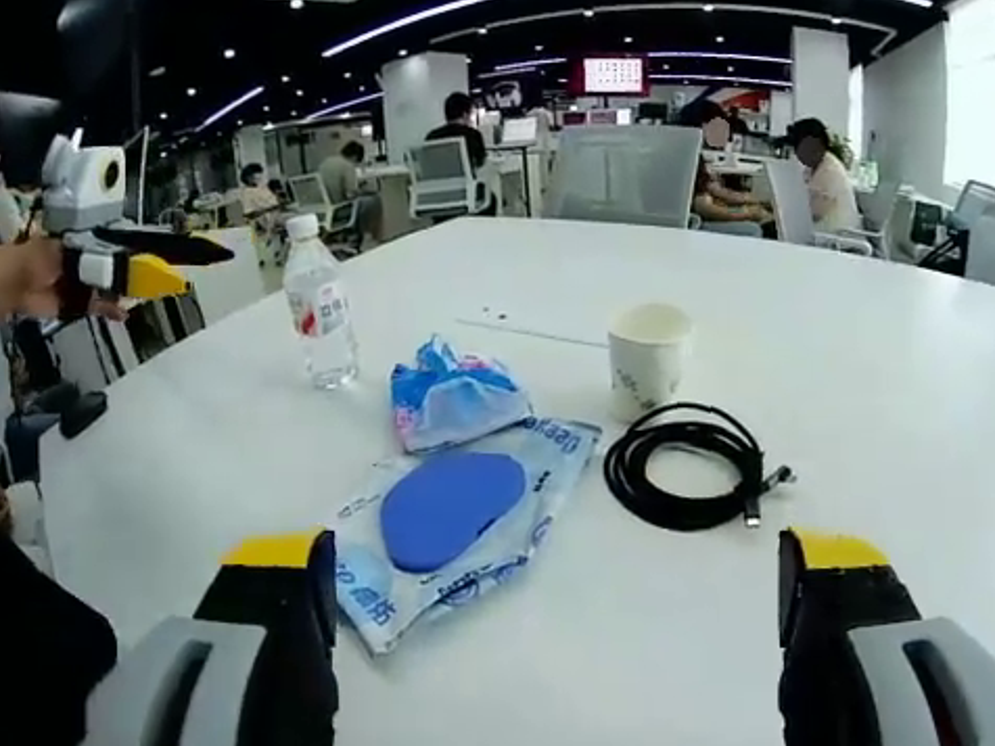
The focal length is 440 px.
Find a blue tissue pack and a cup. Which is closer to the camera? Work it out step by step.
Blue tissue pack: pixel (442, 527), depth ≈ 25.9 cm
Cup: pixel (651, 335), depth ≈ 35.6 cm
Compare the depths: 25.9 < 35.6
Closer: blue tissue pack
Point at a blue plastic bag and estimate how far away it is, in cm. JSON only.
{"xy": [456, 398], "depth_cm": 32.2}
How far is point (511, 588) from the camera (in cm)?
23.3
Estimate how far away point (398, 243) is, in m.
1.03
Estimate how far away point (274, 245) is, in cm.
379.2
